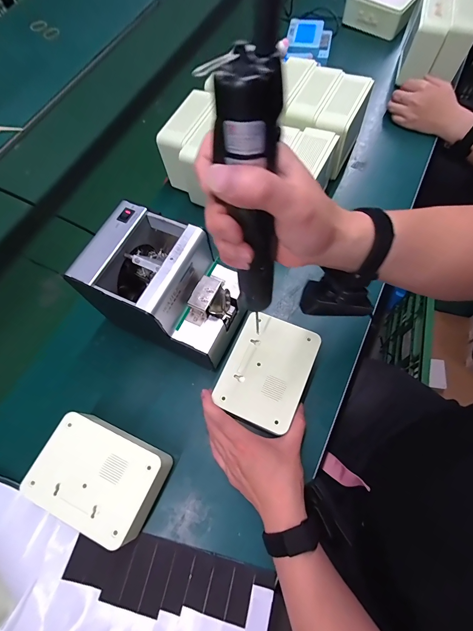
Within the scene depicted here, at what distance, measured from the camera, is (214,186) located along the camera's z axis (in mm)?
177

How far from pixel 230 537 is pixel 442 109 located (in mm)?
790

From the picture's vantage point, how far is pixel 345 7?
76.9 centimetres

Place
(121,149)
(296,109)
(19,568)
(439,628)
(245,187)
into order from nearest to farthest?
(245,187), (439,628), (19,568), (296,109), (121,149)

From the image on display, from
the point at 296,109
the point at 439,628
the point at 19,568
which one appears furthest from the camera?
the point at 296,109

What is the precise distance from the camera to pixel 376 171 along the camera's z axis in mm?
584

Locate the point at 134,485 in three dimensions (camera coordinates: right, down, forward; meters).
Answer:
(-0.116, 0.193, 0.327)

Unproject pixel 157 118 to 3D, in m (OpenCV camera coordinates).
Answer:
(-0.194, -0.482, 0.773)

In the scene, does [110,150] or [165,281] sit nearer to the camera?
[165,281]

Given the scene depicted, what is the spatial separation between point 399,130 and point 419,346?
20.24 inches

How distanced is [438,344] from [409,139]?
0.66 meters

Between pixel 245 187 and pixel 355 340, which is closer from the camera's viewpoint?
pixel 245 187

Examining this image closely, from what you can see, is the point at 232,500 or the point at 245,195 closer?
the point at 245,195

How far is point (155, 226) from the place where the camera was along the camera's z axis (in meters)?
0.40

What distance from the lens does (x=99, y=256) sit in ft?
1.18

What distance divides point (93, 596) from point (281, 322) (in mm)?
397

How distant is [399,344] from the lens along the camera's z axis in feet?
3.12

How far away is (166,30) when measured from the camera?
36.39 inches

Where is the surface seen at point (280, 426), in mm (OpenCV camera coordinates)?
(53, 133, 347)

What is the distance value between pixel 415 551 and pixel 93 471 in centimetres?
38.4

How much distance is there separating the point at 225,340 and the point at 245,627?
1.065 ft

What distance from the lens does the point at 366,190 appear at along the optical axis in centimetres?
58.6

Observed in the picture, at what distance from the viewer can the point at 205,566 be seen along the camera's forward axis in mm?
333
